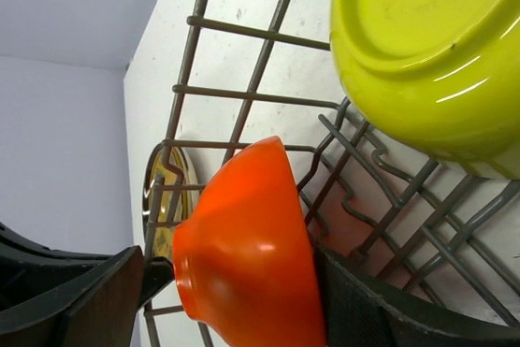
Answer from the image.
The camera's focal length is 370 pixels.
Query: Toward which side of the image, left or right, must the yellow-green bowl at (426, 58) move to be horizontally centred?
Result: left
Query: Is the straight-line distance from the robot's fingertips to the orange bowl at (245, 254) more than 1 cm?
Result: yes
Query: To get to the orange bowl at (245, 254), does the yellow-green bowl at (426, 58) need to travel up or down in the frame?
Result: down
